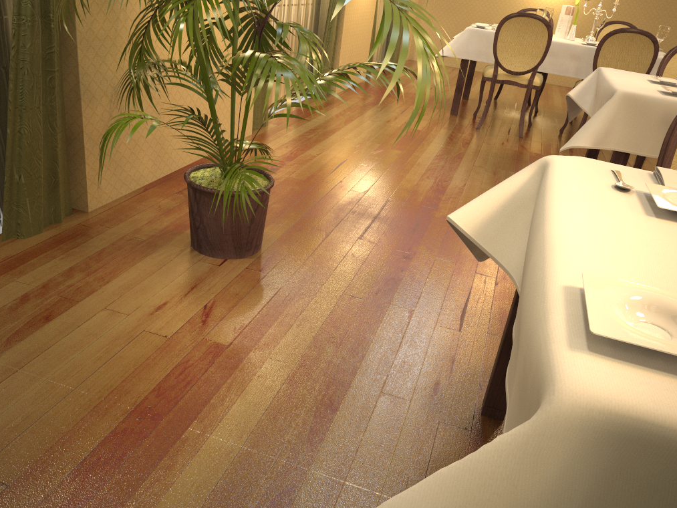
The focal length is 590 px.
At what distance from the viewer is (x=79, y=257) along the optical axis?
220 centimetres

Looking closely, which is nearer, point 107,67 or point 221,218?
point 221,218

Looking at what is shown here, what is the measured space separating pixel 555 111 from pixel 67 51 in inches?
208

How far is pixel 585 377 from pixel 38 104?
2189mm

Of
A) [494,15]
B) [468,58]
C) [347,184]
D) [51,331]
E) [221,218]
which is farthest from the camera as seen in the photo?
[494,15]

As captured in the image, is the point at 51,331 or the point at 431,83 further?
the point at 431,83

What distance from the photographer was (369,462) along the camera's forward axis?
4.82ft

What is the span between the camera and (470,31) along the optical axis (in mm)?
5124

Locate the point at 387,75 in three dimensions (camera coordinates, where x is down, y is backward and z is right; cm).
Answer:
(-211, -704, 59)

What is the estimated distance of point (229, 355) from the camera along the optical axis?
179 cm

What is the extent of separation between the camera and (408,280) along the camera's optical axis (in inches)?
93.5

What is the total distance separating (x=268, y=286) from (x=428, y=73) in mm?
959

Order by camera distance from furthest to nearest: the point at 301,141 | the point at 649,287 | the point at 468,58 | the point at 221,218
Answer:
1. the point at 468,58
2. the point at 301,141
3. the point at 221,218
4. the point at 649,287

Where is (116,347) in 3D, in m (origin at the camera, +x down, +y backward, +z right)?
(0.28, -1.75, -0.66)

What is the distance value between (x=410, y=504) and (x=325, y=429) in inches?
38.9

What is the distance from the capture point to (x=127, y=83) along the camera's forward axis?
2.54 m

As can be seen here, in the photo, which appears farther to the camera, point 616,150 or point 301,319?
point 616,150

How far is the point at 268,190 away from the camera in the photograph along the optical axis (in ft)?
7.64

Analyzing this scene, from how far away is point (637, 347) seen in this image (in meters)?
0.65

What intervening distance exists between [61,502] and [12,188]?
1386 mm

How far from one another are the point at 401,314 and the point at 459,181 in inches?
68.2

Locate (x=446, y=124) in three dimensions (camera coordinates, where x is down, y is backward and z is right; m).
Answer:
(-1.10, -5.05, 0.92)

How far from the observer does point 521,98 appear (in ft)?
22.2
